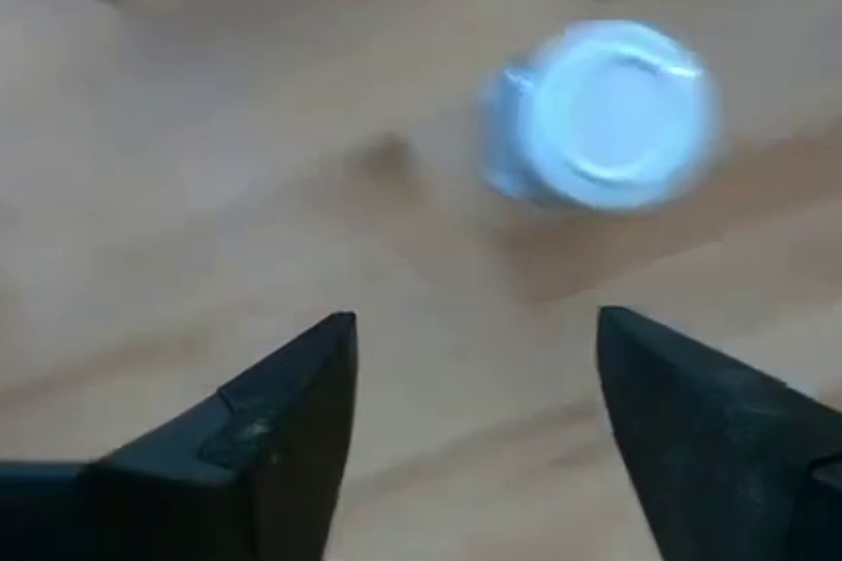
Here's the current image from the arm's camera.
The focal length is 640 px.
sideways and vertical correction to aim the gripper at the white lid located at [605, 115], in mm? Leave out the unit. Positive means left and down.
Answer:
-35, -28
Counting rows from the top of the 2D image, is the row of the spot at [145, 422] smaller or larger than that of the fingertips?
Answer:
larger
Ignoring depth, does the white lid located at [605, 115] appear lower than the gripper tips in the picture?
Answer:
no
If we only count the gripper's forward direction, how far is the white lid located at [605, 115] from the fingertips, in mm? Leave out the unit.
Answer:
54
